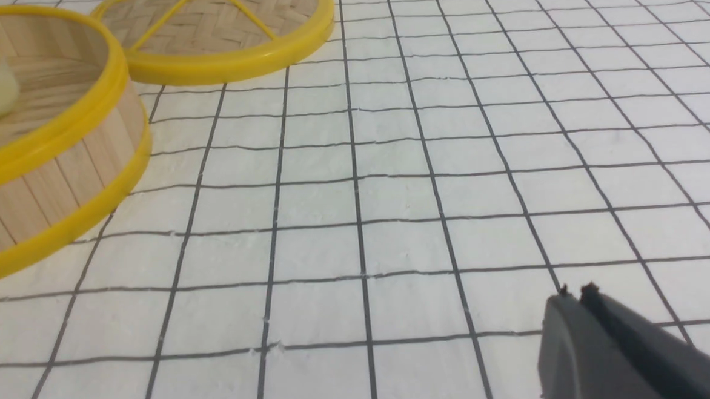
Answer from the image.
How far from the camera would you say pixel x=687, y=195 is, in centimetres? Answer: About 31.3 cm from the camera.
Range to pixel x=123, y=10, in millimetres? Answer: About 487 mm.
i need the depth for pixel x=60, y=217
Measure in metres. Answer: The depth is 0.298 m.
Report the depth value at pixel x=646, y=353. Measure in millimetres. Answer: About 87 mm.
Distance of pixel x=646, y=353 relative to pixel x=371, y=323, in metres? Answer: Best guess: 0.176 m.
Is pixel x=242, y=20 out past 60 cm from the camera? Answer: no
